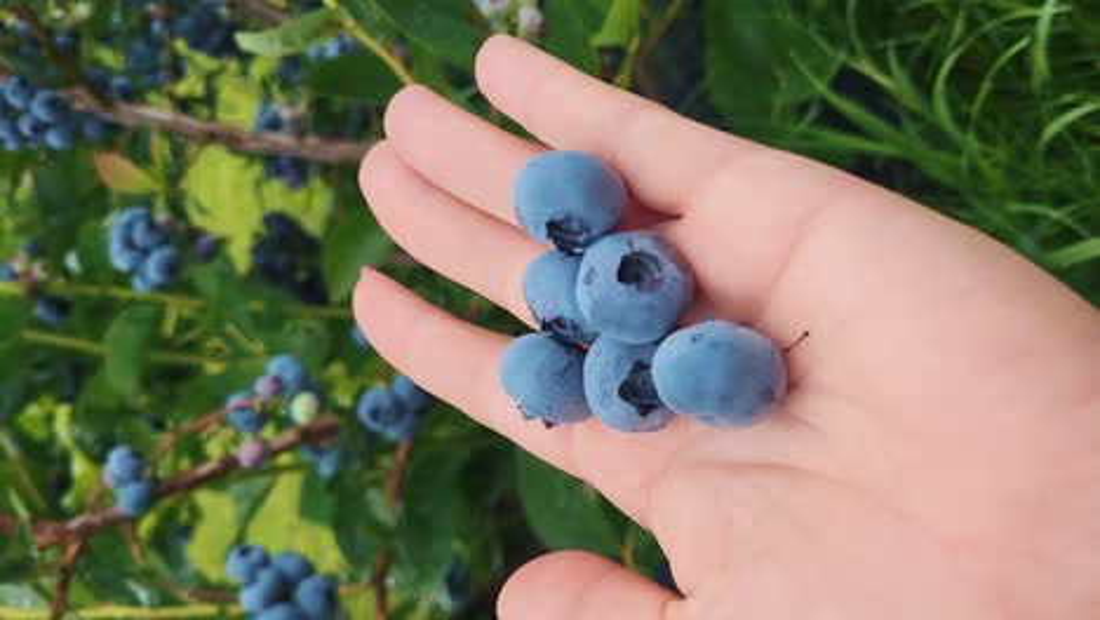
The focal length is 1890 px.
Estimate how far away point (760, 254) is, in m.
0.412
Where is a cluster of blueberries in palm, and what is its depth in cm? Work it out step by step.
Location: (621, 318)
Edges: (515, 182), (718, 426)
Span in pixels = sqrt((718 - 515)**2 + (426 - 182)**2) = 317 px
Physical span ~ 6.7 cm
Distance = focal length * physical span / span in pixels = 1890 * 6.7 / 317 = 39.9 cm
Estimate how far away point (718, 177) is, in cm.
42.4
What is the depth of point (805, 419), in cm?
40.0
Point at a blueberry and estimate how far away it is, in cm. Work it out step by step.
Location: (720, 374)
Edges: (654, 365), (786, 381)
Span in pixels = sqrt((786 - 654)**2 + (381 - 365)**2) = 133 px
Physical span ~ 2.7 cm
Distance = focal length * physical span / span in pixels = 1890 * 2.7 / 133 = 38.4 cm
